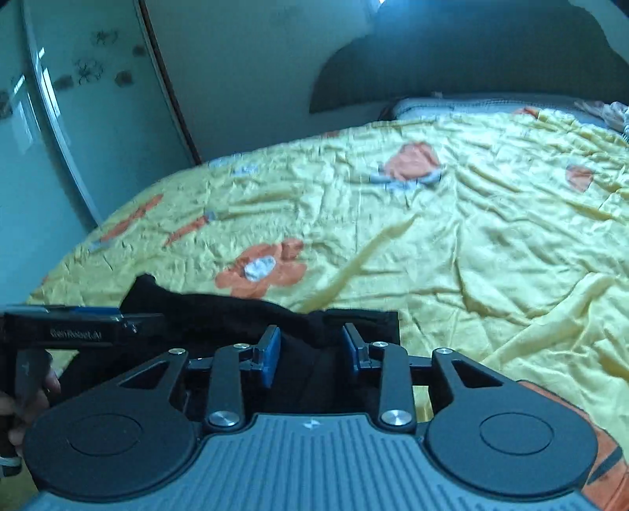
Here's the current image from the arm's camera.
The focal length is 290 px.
range offset the spot at pixel (76, 276) behind the spot at pixel (308, 456): 37.7 centimeters.
the spot at pixel (308, 456) to the spot at pixel (379, 179) straight line: 37.7 centimeters.
further back: the spot at pixel (424, 86) or the spot at pixel (400, 152): The spot at pixel (424, 86).
